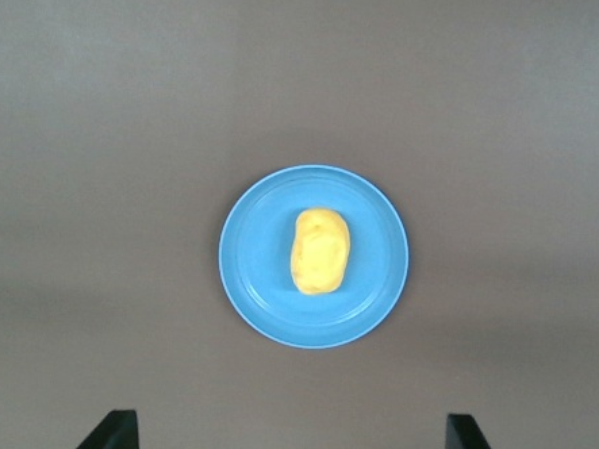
Q: Where in the image do you see the plate, and how far from the camera (in meters)?
A: [254, 272], 0.57m
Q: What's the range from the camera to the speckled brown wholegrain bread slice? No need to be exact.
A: Speckled brown wholegrain bread slice not found.
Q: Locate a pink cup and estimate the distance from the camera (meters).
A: Pink cup not visible.
Q: What's the camera depth reading for pixel [404, 104]? No need to be exact.
A: ~0.54m.
Q: Distance from pixel [48, 263] to pixel [469, 317]? No need to be exact.
A: ~0.47m.
